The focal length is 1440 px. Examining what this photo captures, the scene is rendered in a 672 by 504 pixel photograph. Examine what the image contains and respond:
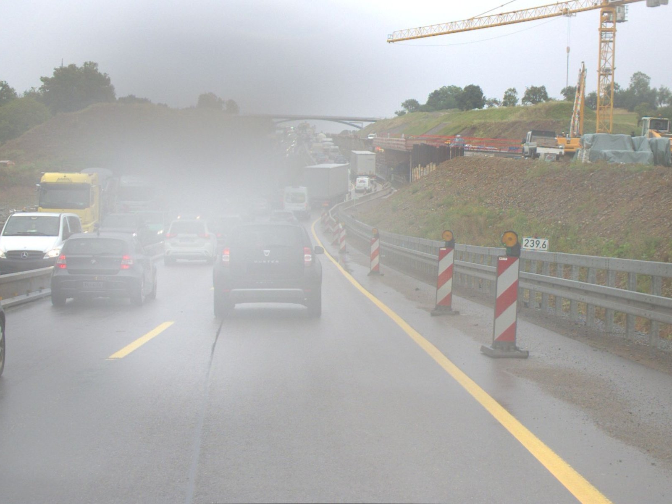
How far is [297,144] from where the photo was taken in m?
23.0

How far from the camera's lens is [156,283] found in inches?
1040

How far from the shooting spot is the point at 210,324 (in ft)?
74.7

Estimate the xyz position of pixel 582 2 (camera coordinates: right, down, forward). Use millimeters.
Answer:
(2890, -2905, 16903)

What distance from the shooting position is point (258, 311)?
23061mm

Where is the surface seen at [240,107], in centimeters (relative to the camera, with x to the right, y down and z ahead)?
(-152, -230, 2296)

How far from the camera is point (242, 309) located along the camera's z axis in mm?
22974

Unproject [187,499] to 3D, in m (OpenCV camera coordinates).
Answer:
(-0.83, 1.39, 8.12)

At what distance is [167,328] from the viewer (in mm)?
21046

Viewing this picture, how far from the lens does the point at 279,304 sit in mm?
23199

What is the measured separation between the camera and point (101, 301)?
2612 centimetres

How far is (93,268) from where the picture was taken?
26.1 m
